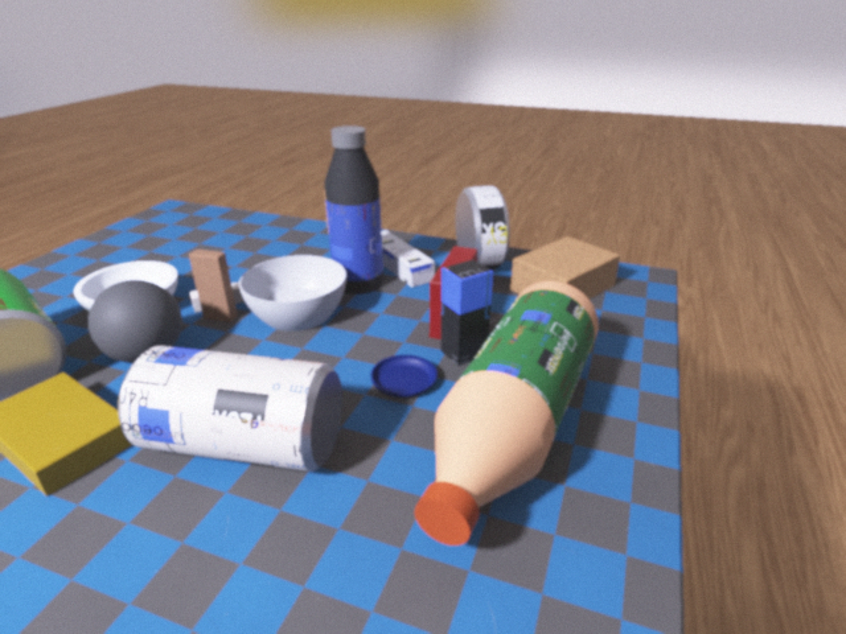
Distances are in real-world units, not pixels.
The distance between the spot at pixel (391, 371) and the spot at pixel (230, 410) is 0.15 metres.
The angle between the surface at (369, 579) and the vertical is 90°.
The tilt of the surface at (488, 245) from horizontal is 89°.
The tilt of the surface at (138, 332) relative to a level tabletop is 77°.
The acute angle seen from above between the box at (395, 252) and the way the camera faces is 32°.
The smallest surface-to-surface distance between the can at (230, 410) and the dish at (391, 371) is 0.04 metres.
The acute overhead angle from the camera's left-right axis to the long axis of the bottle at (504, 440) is 64°.
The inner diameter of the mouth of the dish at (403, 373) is 0.05 metres.
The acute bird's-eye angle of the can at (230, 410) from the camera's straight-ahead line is 79°.
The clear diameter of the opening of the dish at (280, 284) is 0.09 metres.
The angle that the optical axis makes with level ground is 31°.
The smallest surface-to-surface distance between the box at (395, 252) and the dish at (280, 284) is 0.07 metres.
